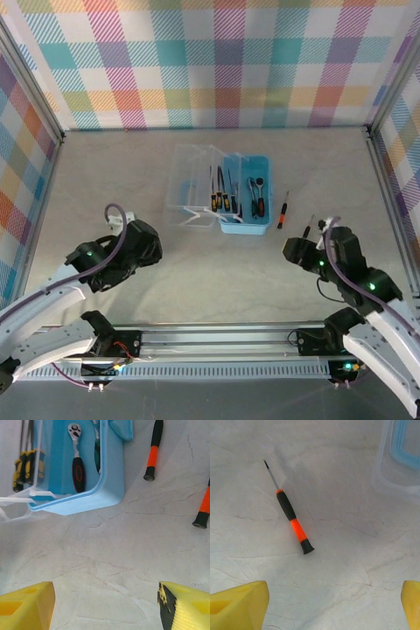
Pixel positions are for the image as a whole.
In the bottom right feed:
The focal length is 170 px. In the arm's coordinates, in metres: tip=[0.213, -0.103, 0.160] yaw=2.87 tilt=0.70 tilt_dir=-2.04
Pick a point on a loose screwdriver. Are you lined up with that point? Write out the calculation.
Loose screwdriver: pixel (292, 518)
Where the gripper would land if it went straight down: (317, 575)
Error right in the image ≈ -0.035 m
Error up in the image ≈ 0.074 m
Image right, in the arm's axes = (cos(yaw), sin(yaw)) = (cos(2.87), sin(2.87)) = (-0.963, 0.268)
Image up, in the arm's axes = (-sin(yaw), cos(yaw)) = (-0.268, -0.963)
Move = error right × image right + error up × image up = -0.035 × (-0.963, 0.268) + 0.074 × (-0.268, -0.963) = (0.014, -0.081) m
Target = tip + move = (0.213, -0.103) + (0.014, -0.081) = (0.227, -0.184) m
Distance to move = √(0.014² + (-0.081)²) = 0.082 m
Lined up (within 0.02 m)? 0.082 ≥ 0.02, so no
